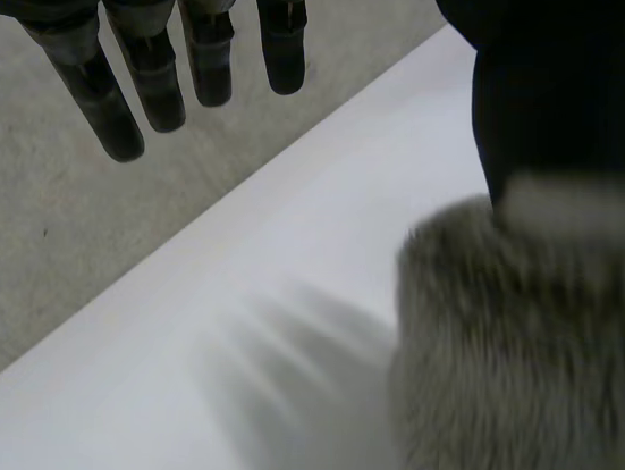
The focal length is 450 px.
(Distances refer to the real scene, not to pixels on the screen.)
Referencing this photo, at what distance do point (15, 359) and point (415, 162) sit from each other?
1.690 feet

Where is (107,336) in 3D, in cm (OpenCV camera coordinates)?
(-20.2, 10.0, 42.5)

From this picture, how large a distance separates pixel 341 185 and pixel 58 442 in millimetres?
314

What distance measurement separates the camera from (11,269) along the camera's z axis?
0.505m

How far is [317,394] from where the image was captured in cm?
22.6

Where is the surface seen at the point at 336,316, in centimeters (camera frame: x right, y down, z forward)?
(1.4, 4.9, 26.9)

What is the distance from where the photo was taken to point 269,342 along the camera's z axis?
28.2 centimetres

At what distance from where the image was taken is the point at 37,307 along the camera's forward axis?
52.5cm

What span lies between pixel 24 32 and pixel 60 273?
274mm

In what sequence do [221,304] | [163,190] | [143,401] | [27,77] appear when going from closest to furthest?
[143,401], [221,304], [27,77], [163,190]

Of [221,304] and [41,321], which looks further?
[41,321]

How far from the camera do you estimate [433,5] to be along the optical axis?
0.762 m

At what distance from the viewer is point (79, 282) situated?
546mm

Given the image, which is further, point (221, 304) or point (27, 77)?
point (27, 77)

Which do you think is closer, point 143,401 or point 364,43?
point 143,401

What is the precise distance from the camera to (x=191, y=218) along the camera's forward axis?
605 millimetres

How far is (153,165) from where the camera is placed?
57.1 centimetres

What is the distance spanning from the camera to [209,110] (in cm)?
59.7

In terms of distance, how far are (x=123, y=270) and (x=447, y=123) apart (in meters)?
0.427

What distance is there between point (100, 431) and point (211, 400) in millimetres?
97

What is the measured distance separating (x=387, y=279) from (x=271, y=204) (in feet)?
0.784

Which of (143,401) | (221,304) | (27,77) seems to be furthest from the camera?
(27,77)

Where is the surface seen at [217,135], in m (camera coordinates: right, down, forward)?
(-0.130, -0.135, 0.608)
